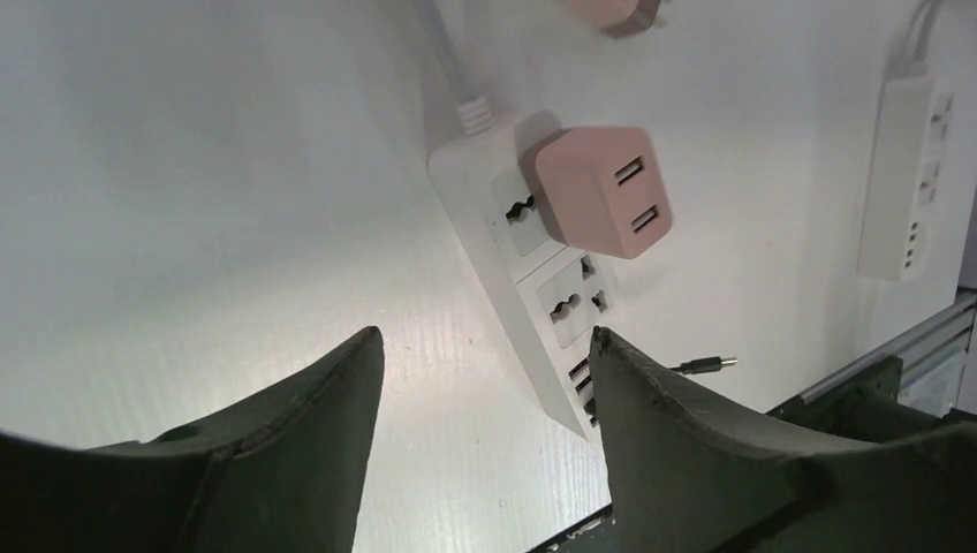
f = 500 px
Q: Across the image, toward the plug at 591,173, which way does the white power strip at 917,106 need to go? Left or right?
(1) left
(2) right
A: 1
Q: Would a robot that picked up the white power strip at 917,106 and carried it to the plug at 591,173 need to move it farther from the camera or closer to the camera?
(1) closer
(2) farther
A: 1
